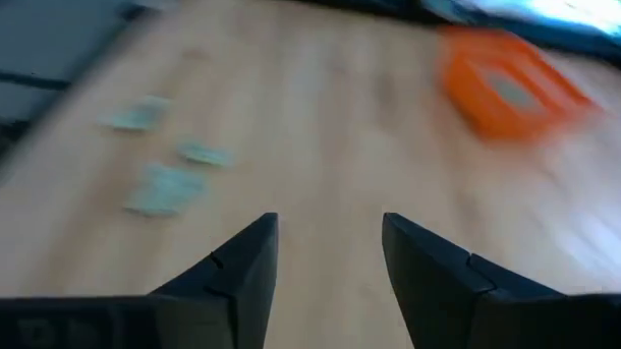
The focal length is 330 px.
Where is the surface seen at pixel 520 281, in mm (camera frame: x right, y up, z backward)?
(43, -22, -67)

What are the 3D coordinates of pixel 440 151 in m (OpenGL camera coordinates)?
(0.132, 0.024, -0.341)

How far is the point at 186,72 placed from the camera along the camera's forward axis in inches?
14.32

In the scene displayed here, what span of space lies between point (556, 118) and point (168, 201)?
0.379m

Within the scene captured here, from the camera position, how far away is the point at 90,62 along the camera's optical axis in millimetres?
350

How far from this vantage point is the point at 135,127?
0.979ft

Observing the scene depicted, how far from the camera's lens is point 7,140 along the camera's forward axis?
10.47 inches

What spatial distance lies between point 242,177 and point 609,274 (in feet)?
1.019

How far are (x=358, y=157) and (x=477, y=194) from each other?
11.5 cm

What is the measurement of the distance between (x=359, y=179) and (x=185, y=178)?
0.148 meters

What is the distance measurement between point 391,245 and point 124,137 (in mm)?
268

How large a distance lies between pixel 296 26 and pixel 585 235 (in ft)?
1.362

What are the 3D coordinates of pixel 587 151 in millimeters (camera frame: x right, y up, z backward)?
(316, 27, -379)

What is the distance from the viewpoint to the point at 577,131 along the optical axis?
401mm

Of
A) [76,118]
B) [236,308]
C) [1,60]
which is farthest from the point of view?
[1,60]

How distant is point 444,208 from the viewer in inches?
11.48

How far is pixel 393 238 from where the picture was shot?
10.3cm

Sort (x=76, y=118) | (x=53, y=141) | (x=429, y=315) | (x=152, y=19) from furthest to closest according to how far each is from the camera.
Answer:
(x=152, y=19) > (x=76, y=118) > (x=53, y=141) > (x=429, y=315)

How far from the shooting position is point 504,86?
39.6 cm

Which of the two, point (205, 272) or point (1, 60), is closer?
point (205, 272)

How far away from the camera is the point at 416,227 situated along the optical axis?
97 millimetres

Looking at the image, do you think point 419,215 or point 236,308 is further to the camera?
point 419,215

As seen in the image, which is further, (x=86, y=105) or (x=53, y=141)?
(x=86, y=105)
